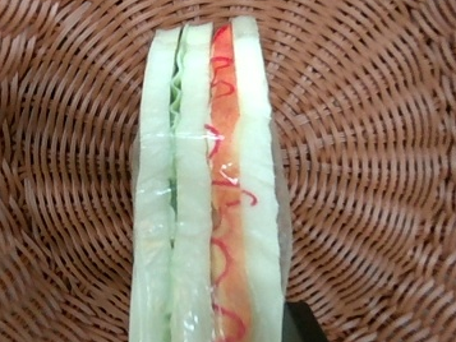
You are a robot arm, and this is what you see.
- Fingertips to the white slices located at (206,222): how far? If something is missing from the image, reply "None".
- Roughly 3.7 centimetres.
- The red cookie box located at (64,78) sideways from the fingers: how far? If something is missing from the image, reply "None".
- None
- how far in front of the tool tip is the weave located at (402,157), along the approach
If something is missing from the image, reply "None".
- Roughly 8.3 centimetres.
